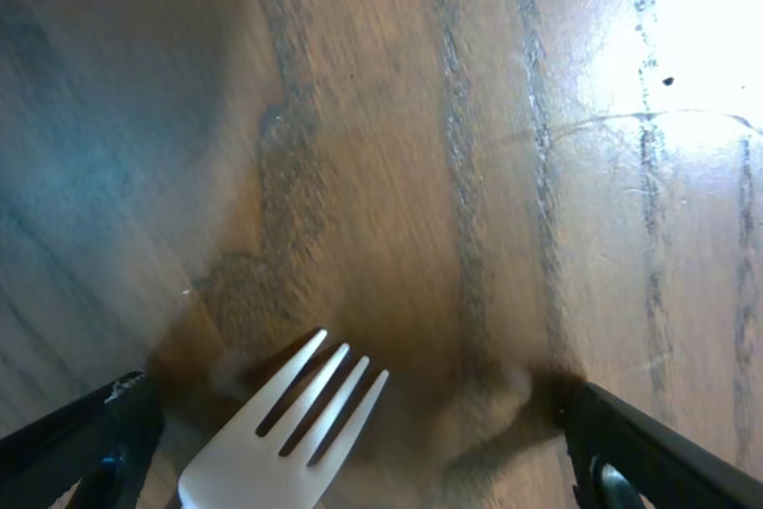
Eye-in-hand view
What would it take, sideways and vertically, for the arm to point at the fork near (237,477)? No need to be exact.
Answer: 1 inch to the left, 0 inches down
